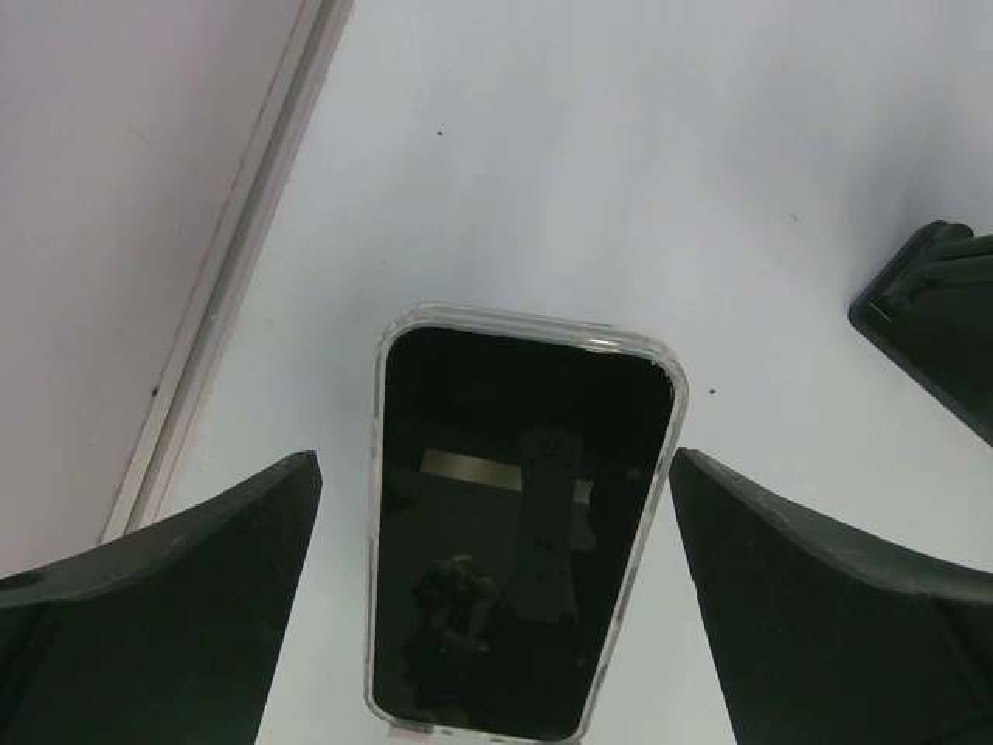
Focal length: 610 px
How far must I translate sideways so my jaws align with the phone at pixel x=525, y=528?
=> right by 0.8 centimetres
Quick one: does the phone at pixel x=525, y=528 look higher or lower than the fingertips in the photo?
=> lower
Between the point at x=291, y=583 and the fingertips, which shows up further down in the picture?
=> the point at x=291, y=583
